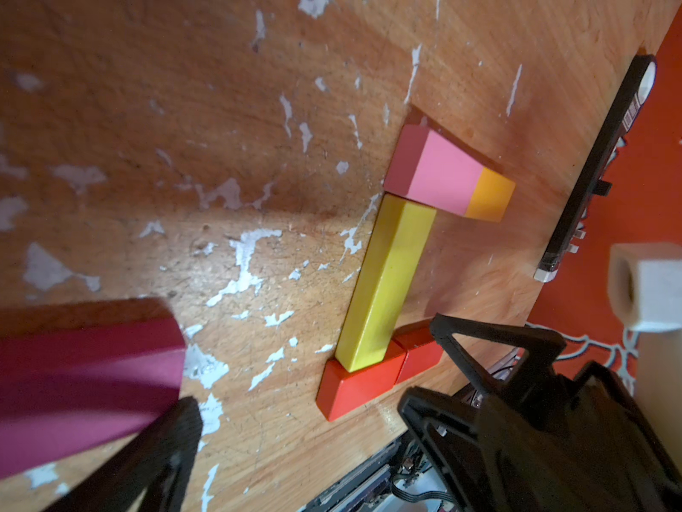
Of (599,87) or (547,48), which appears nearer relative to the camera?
(547,48)

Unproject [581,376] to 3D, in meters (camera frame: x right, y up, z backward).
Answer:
(0.142, -0.067, -0.175)

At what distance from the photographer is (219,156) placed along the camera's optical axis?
0.084 metres

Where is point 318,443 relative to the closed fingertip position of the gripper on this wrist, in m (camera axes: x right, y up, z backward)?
(-0.013, -0.067, -0.094)

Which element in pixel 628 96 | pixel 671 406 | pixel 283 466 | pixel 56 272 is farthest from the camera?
pixel 628 96

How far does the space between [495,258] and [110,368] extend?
11.57 inches

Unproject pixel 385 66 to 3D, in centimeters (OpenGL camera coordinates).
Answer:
(1.7, 6.9, -11.0)

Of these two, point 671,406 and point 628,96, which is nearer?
point 671,406

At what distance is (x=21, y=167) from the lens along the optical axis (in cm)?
5.9

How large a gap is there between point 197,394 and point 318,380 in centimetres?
6.8

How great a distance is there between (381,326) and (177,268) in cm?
10.6

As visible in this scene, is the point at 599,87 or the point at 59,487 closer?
the point at 59,487

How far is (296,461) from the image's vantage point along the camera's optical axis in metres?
0.181

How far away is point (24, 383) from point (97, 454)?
49 millimetres

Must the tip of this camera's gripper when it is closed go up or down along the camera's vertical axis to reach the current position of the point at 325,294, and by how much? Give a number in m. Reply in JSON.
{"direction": "up", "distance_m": 0.031}

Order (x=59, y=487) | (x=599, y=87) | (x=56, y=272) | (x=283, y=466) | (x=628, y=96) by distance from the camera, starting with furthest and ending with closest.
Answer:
(x=628, y=96) > (x=599, y=87) > (x=283, y=466) > (x=59, y=487) > (x=56, y=272)

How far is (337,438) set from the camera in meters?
0.207

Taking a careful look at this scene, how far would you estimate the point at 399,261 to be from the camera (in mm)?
144

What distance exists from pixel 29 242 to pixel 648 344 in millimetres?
214

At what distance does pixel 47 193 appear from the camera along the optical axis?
63 millimetres

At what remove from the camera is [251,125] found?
0.086m

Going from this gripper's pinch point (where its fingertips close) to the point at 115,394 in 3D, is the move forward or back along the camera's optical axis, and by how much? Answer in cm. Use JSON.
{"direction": "back", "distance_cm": 2.1}

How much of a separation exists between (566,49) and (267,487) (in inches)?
13.29

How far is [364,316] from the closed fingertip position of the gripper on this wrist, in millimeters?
55

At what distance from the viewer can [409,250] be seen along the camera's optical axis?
14.6cm

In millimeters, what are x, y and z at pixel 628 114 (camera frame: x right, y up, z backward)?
(350, 162, -351)

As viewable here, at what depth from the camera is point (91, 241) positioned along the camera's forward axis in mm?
72
